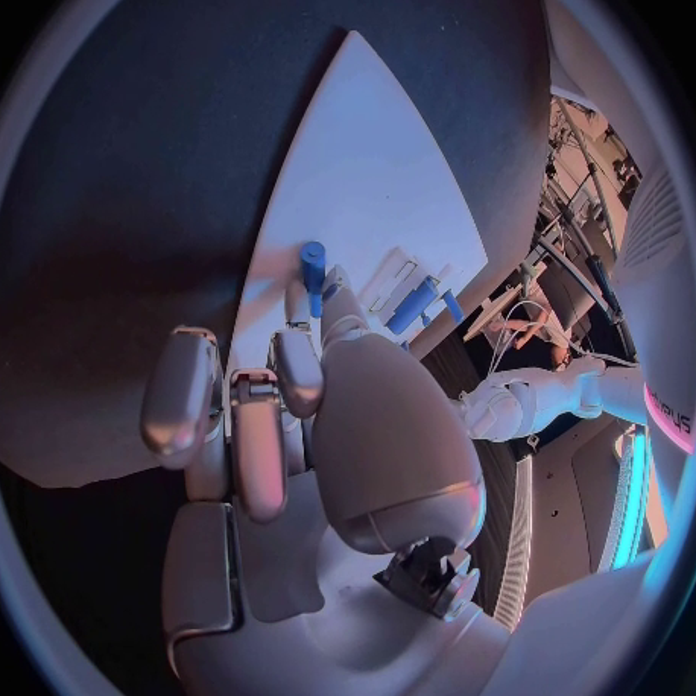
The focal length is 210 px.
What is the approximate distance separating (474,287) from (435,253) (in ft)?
1.001

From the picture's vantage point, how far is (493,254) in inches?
12.50

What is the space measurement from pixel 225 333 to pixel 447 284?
283 mm

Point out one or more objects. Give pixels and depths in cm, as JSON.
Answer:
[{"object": "peg", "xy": [312, 260], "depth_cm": 10.8}]

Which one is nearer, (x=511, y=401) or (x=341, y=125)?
(x=341, y=125)

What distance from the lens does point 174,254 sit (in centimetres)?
7.2

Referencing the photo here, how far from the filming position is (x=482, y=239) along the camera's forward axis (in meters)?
0.241

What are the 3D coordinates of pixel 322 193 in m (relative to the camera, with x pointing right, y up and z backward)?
(-0.012, 0.064, -0.093)

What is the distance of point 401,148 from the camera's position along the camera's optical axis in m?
0.092

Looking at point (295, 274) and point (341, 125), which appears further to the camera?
point (295, 274)

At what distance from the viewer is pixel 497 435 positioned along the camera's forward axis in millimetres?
324

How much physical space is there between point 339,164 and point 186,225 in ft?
0.250

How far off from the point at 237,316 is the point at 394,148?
128 mm

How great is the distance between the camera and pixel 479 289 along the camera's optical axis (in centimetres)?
46.5

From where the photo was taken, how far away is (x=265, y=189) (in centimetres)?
7.9

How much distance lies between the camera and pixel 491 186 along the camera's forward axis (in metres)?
0.158

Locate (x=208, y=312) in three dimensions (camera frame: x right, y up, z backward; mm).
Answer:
(-87, 18, -110)

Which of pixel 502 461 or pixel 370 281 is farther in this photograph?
pixel 502 461
